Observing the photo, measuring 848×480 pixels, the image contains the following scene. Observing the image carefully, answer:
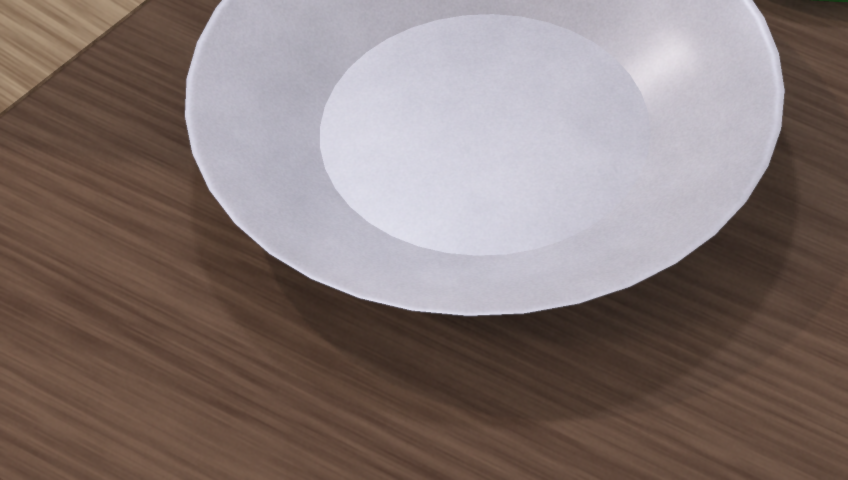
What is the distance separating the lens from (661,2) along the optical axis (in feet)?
2.555

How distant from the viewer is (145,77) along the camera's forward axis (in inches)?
30.94

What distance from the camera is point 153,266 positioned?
0.739 meters

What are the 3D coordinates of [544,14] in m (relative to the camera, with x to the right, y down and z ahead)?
(0.034, -0.065, 0.790)

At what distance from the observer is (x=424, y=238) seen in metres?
0.737

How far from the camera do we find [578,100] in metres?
0.768

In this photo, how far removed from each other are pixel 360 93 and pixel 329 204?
0.146 feet

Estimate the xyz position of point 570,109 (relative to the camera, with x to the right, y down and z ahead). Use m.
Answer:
(0.041, -0.036, 0.766)

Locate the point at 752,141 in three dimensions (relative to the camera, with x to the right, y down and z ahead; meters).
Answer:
(0.087, -0.026, 0.734)

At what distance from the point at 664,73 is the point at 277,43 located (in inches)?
4.27

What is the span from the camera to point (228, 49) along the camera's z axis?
76.5 centimetres

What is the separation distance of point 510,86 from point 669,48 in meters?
0.046

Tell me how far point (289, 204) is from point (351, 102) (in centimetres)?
4.9

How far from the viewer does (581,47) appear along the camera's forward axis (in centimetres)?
78.2

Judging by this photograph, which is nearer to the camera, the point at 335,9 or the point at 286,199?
the point at 286,199

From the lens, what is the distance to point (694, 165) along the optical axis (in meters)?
0.740

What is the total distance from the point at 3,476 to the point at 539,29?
0.673 feet

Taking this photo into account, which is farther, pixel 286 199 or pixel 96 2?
pixel 96 2

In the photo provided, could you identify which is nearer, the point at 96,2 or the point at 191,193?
the point at 191,193

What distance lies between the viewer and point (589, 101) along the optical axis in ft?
2.519

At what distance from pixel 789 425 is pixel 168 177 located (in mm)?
186
